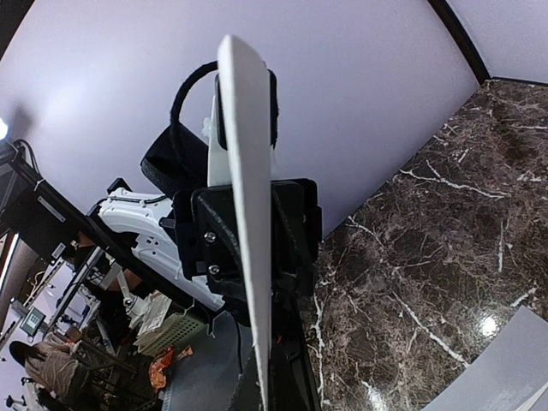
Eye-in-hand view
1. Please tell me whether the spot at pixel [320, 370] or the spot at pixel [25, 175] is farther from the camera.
The spot at pixel [25, 175]
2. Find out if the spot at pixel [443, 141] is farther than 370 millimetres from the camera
Yes
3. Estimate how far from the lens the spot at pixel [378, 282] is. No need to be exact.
Approx. 461 millimetres
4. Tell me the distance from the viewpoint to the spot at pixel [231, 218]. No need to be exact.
Approx. 155 millimetres
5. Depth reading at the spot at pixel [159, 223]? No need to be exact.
Approx. 344 millimetres
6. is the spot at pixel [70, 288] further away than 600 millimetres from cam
Yes
